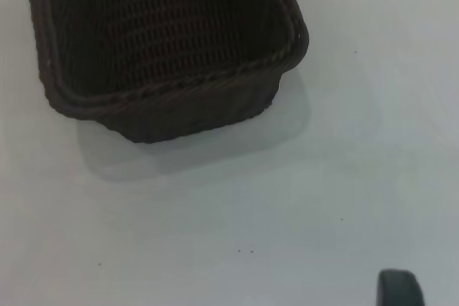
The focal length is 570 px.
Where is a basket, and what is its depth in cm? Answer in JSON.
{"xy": [171, 41], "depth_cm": 56.3}
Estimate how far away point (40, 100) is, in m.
0.527
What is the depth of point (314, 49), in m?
0.572
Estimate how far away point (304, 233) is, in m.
0.469
